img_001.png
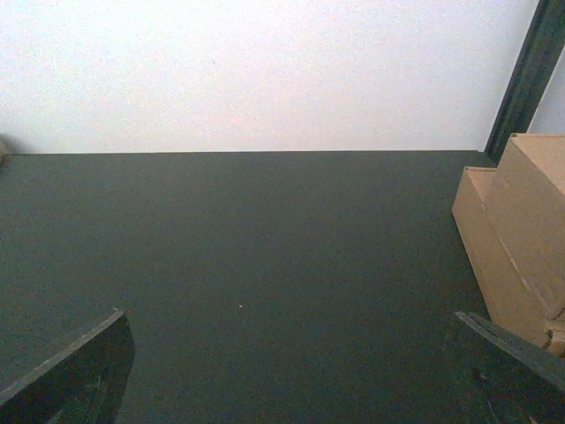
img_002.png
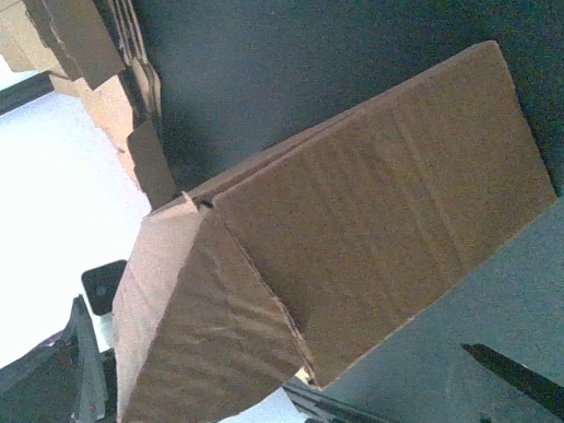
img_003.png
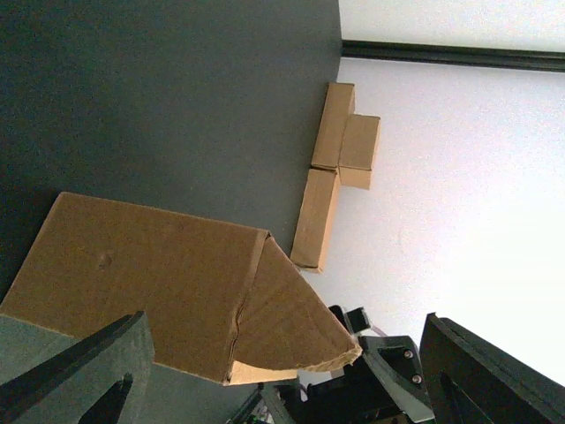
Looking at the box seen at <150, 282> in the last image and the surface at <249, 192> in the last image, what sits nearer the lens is the box seen at <150, 282> in the last image.
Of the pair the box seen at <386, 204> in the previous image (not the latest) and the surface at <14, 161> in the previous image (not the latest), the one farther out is the surface at <14, 161> in the previous image (not the latest).
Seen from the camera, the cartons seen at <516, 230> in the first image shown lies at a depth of 22.7 cm.
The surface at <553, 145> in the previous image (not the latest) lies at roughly 12.2 cm from the camera.
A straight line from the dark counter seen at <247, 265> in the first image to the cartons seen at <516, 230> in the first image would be 20.2 cm long.
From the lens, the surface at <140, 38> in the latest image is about 17.1 cm away.
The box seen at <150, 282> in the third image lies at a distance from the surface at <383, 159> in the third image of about 74.4 cm.
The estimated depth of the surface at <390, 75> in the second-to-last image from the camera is 15.7 cm.
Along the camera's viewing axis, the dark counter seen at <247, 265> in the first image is 30.0 cm out.
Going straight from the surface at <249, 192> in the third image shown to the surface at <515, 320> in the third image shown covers 64.3 cm.
